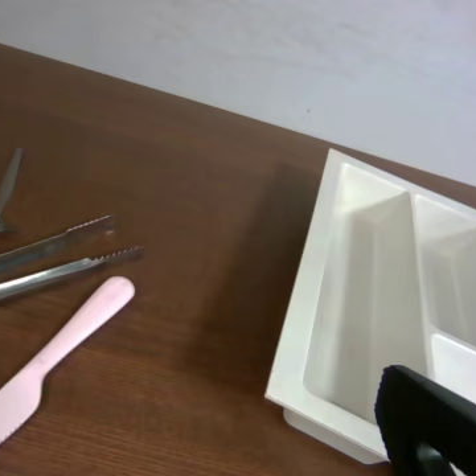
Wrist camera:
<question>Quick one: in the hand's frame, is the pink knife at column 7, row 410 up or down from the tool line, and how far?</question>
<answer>0.107 m down</answer>
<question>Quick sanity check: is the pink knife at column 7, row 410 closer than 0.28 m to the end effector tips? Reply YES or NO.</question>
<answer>YES</answer>
